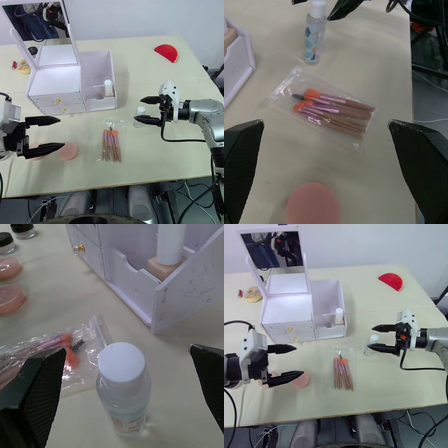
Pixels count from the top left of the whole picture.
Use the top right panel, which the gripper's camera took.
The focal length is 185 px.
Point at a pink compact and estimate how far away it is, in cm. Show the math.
Position in the image: (313, 210)
Edges: (287, 203), (338, 203)
Apparent size = 338 - 287 = 51 px
True size ~ 5.3 cm
Depth = focal length * true size / apparent size = 185 * 5.3 / 51 = 19.2 cm
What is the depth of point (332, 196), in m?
0.191
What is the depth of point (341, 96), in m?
0.300
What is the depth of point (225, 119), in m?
0.253
